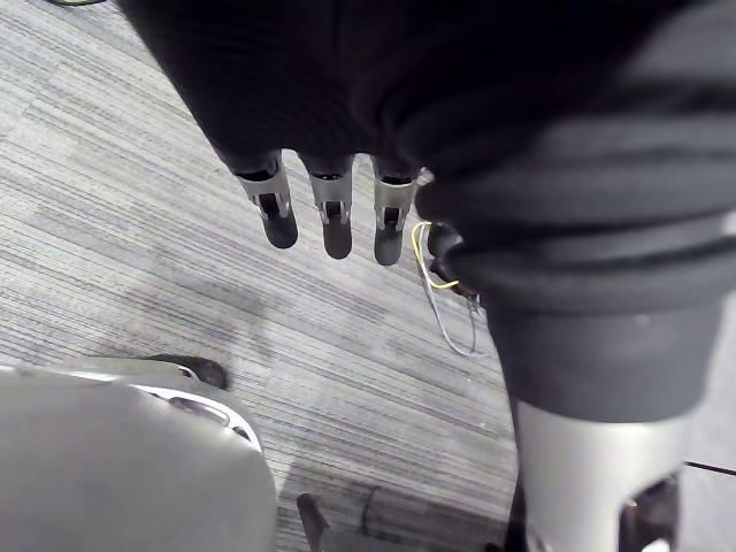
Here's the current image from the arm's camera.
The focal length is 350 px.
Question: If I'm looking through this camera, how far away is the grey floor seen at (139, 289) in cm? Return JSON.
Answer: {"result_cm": 52.0}

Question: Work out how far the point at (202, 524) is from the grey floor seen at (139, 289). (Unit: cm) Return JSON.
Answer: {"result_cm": 48.0}

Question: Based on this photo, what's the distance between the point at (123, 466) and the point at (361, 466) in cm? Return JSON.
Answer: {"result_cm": 52.0}

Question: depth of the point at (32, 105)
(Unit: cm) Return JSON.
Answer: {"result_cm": 50.5}

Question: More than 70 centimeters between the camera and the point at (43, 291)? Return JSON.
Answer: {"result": false}

